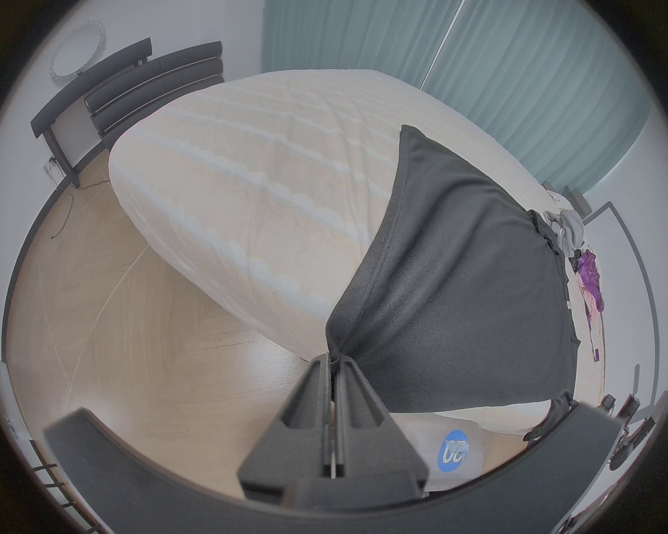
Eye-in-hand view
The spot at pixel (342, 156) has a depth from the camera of 8 inches.
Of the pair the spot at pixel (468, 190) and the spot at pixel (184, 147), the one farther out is the spot at pixel (468, 190).
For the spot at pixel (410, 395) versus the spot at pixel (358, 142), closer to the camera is the spot at pixel (410, 395).
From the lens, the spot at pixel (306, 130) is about 9 inches away.
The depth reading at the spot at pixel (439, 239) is 7 inches.
